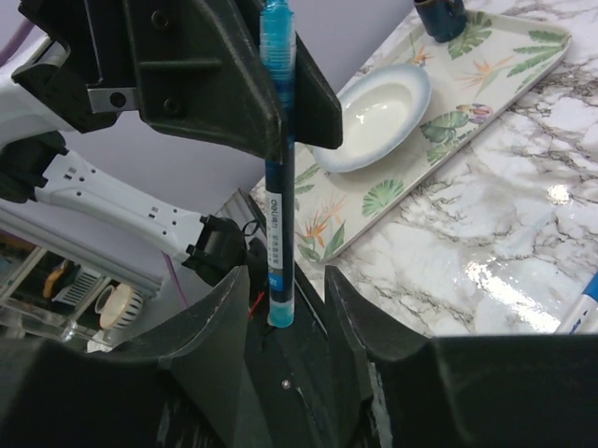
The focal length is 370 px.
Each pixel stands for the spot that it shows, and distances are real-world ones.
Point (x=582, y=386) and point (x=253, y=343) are 545 mm apart.
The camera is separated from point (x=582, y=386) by 31 mm.
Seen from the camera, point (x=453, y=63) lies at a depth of 568 mm.
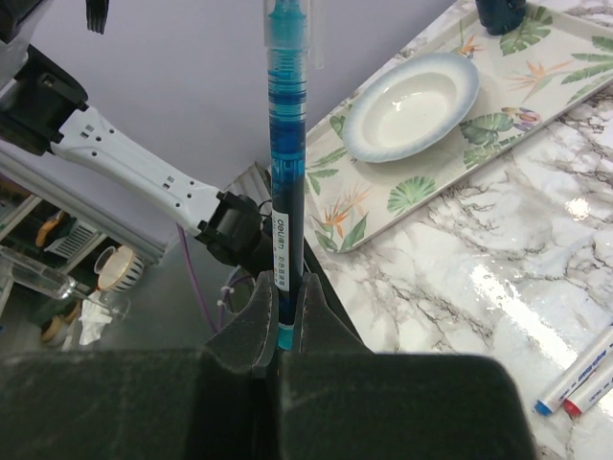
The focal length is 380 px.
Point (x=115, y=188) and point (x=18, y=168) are 155 mm apart.
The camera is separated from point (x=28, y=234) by 2174 mm.
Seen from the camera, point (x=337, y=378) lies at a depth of 32 mm.
